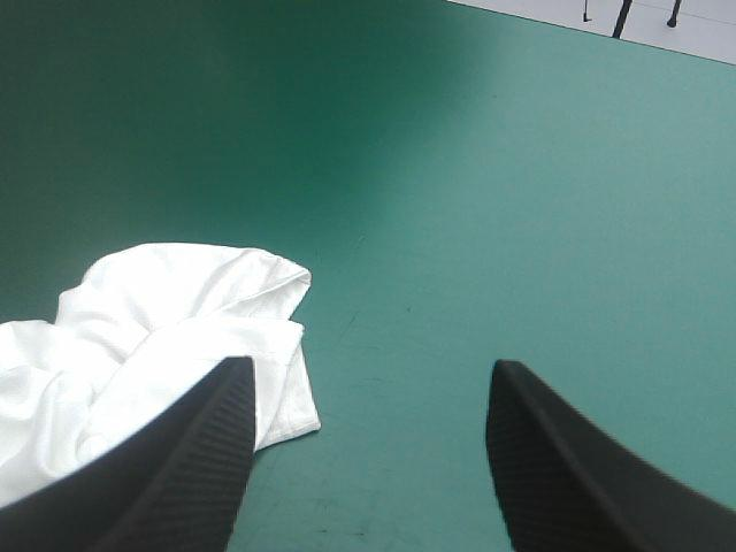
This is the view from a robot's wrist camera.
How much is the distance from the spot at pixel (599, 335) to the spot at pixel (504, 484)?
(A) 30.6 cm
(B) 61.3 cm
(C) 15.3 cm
A

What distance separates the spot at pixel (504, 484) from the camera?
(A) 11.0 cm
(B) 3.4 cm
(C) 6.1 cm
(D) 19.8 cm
A

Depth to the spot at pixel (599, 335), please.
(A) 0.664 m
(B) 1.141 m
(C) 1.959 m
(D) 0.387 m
D

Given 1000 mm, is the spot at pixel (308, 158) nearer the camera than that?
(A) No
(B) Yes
B

